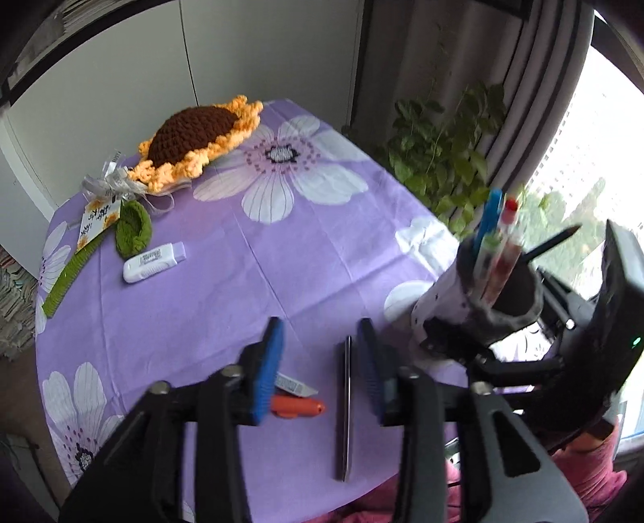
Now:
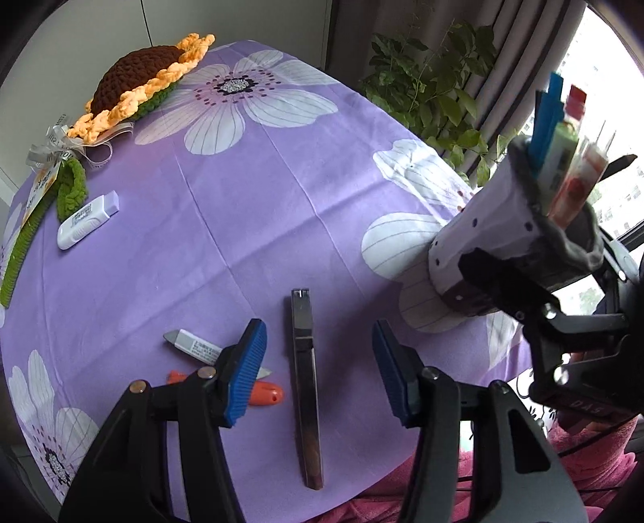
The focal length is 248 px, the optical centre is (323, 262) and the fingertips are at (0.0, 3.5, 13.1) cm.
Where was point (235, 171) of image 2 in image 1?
[289, 240]
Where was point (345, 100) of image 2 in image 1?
[374, 178]
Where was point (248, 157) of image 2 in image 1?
[298, 229]
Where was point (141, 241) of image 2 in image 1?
[211, 289]
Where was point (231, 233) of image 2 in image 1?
[290, 293]
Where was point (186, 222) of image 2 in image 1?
[251, 279]
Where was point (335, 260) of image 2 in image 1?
[364, 316]
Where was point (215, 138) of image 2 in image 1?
[270, 208]
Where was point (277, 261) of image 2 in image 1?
[324, 316]
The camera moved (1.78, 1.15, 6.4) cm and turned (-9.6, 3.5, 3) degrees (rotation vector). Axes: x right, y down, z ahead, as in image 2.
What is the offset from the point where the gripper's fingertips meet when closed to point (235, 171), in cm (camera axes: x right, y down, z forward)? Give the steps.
Same point in image 1: (289, 240)
Lens distortion: too large to triangulate
Estimated depth ≈ 17.7 cm
Right of the camera ≈ -6.9 cm
Down from the camera ≈ -7.2 cm
From the fingertips = (right, down, depth) - fingertips = (-6.9, -7.2, 17.7) - (0.0, 3.5, 13.1) = (-6.9, -10.7, 4.6) cm
Between the fingers? no
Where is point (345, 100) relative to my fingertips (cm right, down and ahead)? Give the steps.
Same point in image 1: (374, 178)
Lens distortion: too large to triangulate
Estimated depth ≈ 22.7 cm
Right of the camera ≈ 2.4 cm
Down from the camera ≈ -17.7 cm
From the fingertips = (right, down, depth) - fingertips = (2.4, -17.7, 22.7) - (0.0, 3.5, 13.1) = (2.4, -21.2, 9.6) cm
Between the fingers? no
